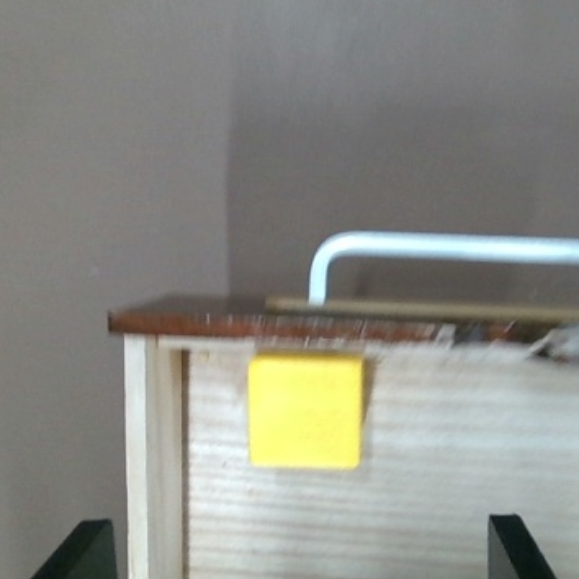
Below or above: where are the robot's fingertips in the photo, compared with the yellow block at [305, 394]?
The robot's fingertips appear below the yellow block at [305, 394] in the photo.
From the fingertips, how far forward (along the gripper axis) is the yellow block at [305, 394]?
Still 11.4 centimeters.
